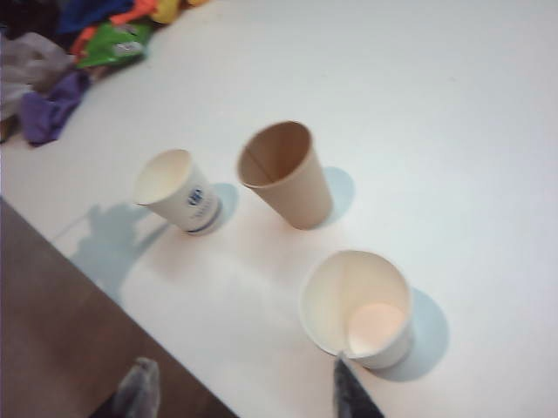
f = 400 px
end effector to the white cup seen at (180, 204) axial:
0.28 m
the white cup seen at (180, 204) left-right relation to gripper:
left
